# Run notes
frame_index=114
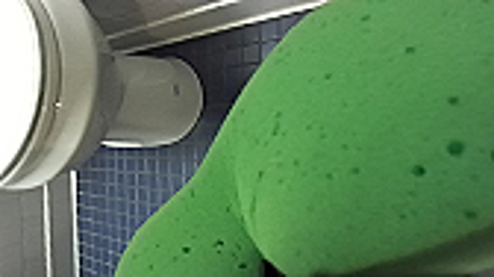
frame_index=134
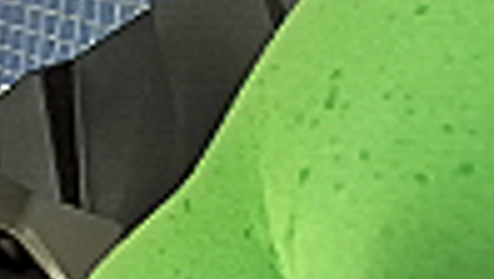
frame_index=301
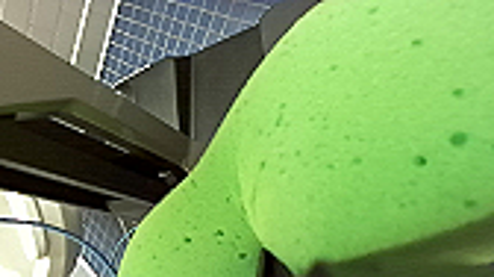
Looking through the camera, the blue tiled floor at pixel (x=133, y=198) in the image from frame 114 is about 86.8 centimeters away.
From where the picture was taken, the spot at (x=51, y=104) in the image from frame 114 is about 34.2 centimeters away.
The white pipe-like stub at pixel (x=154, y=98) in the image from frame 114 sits 60.1 centimeters from the camera.
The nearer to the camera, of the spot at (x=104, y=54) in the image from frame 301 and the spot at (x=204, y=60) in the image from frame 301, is the spot at (x=204, y=60) in the image from frame 301.
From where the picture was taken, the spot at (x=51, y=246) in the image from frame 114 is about 96.0 centimeters away.
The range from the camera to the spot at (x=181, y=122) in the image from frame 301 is 49.2 centimeters.
